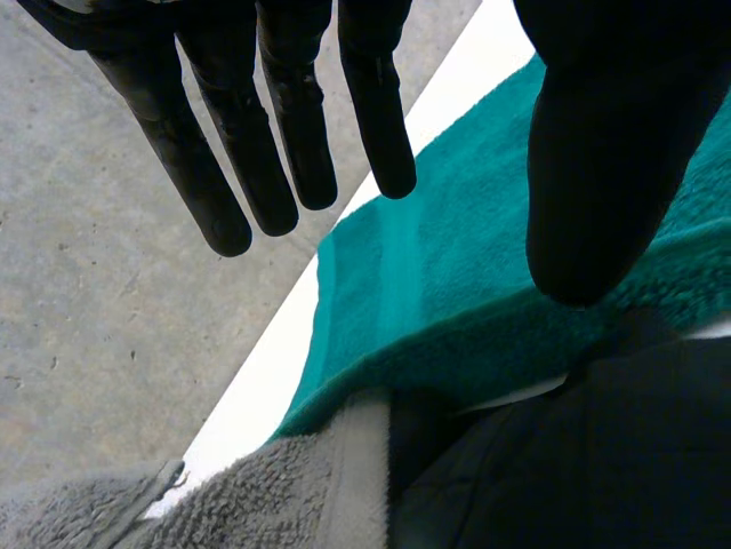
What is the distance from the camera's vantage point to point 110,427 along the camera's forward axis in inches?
16.91

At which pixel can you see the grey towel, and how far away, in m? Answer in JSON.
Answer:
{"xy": [264, 498], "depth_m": 0.116}

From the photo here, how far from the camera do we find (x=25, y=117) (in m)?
0.421

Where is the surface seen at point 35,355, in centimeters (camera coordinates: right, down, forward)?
(-30.2, 7.0, 40.6)

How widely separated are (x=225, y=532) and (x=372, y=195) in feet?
1.473

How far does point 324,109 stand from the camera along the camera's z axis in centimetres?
58.7

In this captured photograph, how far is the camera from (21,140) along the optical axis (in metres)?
0.417

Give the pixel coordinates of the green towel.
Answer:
(457,297)

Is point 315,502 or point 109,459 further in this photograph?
point 109,459

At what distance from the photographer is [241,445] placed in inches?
13.68

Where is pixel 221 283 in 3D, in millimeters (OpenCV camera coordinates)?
(-161, 5, 496)

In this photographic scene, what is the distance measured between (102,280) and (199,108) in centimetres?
21.7

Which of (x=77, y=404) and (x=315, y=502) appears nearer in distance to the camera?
(x=315, y=502)

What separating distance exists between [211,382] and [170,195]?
0.676 feet

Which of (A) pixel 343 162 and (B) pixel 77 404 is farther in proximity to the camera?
(A) pixel 343 162

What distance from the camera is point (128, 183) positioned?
460 mm

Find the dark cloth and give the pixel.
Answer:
(594,459)

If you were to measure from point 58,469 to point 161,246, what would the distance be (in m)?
0.227

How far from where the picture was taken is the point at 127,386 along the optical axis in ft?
1.444

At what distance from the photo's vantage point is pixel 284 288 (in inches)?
20.97
